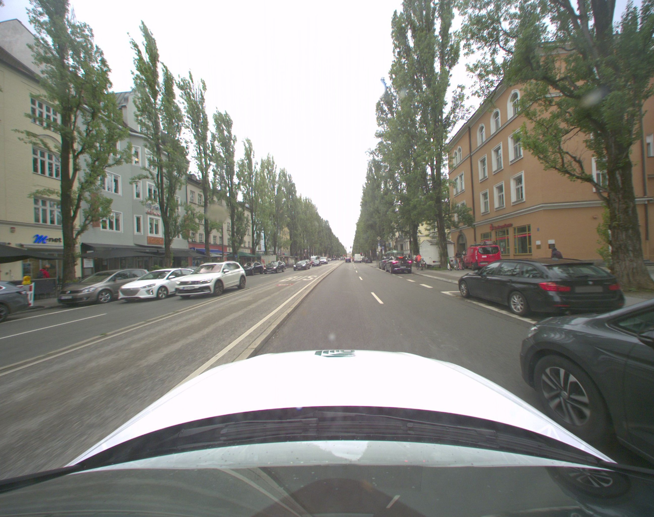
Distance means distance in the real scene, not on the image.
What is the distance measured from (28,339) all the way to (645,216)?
33218 millimetres

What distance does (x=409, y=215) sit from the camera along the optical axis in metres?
26.9

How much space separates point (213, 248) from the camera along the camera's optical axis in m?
41.5

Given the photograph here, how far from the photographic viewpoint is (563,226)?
1880cm

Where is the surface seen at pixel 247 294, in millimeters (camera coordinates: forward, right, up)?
(10466, -3594, -1585)

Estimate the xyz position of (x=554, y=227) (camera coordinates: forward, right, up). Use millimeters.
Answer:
(18866, 17205, 2256)

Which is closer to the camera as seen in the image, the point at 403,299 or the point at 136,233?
the point at 403,299

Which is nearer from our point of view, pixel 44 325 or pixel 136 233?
pixel 44 325

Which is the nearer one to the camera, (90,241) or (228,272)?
(228,272)

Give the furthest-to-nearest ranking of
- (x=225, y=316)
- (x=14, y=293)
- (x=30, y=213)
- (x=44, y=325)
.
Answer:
(x=30, y=213), (x=14, y=293), (x=44, y=325), (x=225, y=316)

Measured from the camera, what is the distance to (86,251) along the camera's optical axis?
70.1 feet

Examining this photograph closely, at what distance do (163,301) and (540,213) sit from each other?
2606cm

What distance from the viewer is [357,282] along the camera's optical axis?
15.0 metres

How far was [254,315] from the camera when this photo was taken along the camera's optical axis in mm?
6291

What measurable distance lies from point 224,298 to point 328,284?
617cm

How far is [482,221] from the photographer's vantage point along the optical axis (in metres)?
27.5

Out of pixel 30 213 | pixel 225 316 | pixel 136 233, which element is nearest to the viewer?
pixel 225 316

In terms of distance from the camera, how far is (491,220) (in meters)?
26.0

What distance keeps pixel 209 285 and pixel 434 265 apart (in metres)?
21.1

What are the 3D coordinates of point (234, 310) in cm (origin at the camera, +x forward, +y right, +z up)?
(703, -280, -153)

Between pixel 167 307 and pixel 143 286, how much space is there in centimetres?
349

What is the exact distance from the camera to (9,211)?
1670cm

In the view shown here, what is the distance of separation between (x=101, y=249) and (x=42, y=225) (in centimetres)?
392
